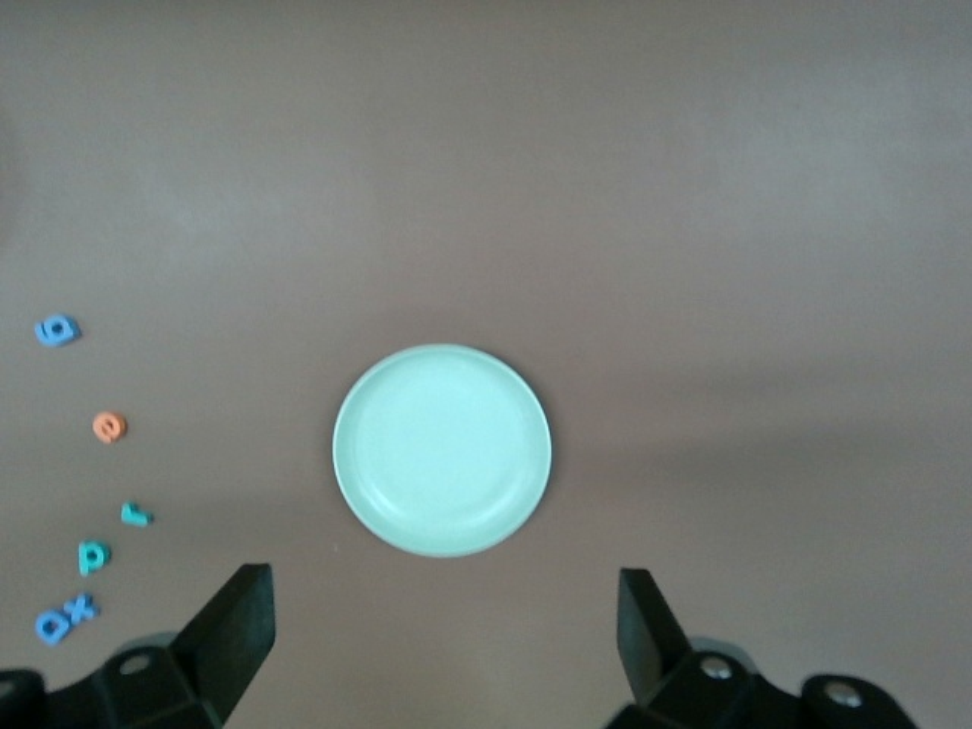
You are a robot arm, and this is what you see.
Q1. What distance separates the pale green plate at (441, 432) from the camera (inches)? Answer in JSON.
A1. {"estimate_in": 21.7}

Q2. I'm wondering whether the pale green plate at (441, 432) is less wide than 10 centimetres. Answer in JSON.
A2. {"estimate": false}

